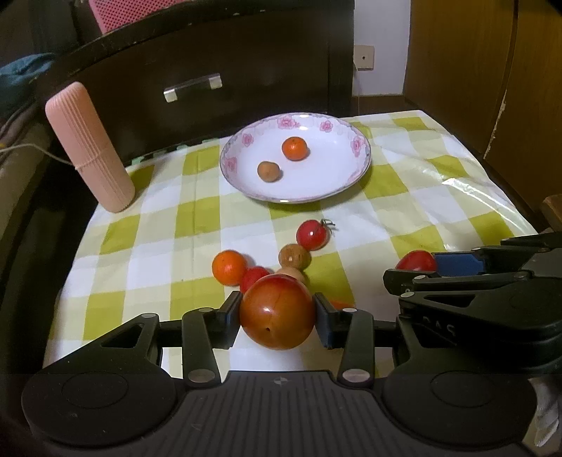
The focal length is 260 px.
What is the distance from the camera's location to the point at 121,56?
26.3 cm

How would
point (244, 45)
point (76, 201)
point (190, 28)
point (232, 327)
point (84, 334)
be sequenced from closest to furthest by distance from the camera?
point (232, 327), point (84, 334), point (190, 28), point (244, 45), point (76, 201)

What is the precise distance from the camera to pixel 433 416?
0.132ft

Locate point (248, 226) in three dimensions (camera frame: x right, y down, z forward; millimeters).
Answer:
(-33, -13, 279)

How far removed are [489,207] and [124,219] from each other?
1.539 feet

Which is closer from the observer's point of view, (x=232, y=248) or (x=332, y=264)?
(x=332, y=264)

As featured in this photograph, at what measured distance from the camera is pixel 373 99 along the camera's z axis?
0.828m

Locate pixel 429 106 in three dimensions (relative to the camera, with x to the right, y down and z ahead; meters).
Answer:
(0.514, -0.454, 0.717)

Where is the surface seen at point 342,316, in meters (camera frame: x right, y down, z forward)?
(0.028, 0.035, 0.112)

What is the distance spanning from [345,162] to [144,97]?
1.047 ft

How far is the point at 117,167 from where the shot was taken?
28.8 cm

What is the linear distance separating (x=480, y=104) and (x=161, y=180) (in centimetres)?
79.7

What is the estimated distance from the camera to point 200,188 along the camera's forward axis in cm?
32.7

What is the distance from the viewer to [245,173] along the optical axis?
315 millimetres

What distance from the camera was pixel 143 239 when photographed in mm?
284

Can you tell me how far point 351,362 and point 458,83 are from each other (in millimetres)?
858

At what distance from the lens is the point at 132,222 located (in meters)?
0.303

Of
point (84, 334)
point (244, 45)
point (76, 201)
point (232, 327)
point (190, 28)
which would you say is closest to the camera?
point (232, 327)

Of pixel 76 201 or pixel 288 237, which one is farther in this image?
pixel 76 201

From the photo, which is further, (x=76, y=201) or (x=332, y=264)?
(x=76, y=201)

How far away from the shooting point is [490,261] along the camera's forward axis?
13.3 cm

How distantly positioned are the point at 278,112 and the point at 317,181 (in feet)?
0.646

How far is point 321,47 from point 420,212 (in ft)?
0.992
